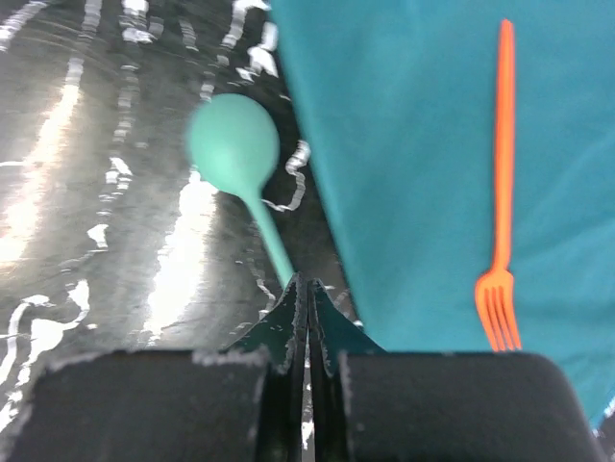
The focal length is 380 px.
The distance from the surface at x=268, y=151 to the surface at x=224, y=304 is 3 in.
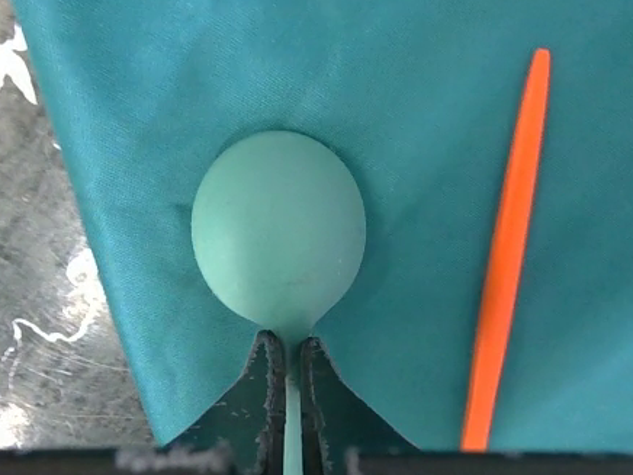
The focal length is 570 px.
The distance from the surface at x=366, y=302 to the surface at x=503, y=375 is 2 in.
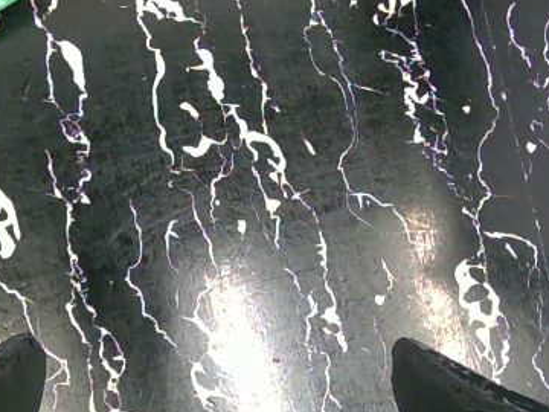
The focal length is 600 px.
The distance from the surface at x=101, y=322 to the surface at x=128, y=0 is 7 in.
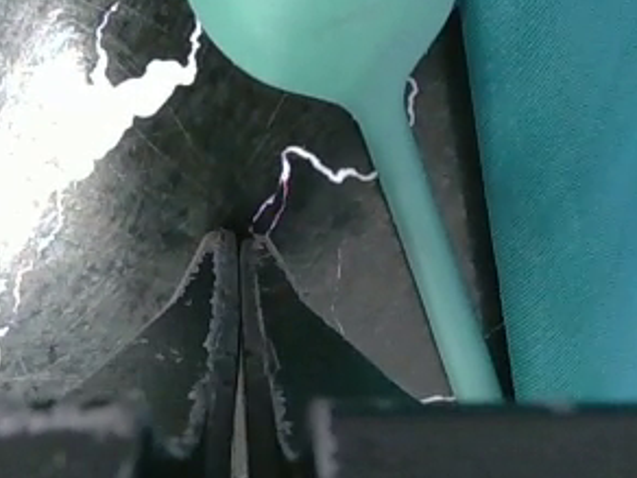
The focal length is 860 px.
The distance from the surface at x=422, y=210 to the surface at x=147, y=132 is 2 in.
